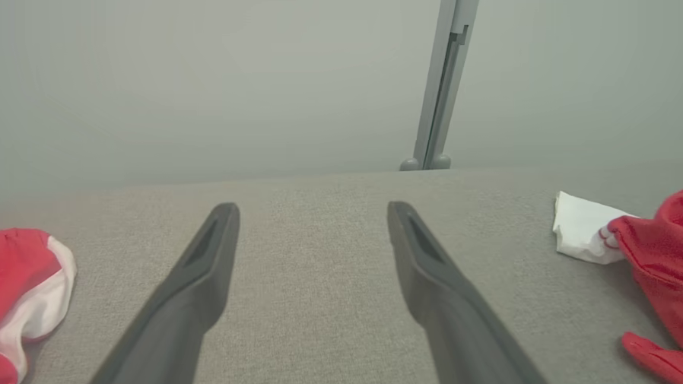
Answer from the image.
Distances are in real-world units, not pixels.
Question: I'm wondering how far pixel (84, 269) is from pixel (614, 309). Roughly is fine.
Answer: 41 cm

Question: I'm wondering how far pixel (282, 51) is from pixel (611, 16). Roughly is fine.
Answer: 63 cm

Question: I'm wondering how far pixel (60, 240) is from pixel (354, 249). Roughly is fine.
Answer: 27 cm

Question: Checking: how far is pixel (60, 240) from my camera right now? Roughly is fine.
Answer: 33 cm

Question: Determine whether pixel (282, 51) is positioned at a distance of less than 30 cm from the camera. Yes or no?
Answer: no

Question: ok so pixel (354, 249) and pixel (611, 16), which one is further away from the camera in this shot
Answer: pixel (611, 16)

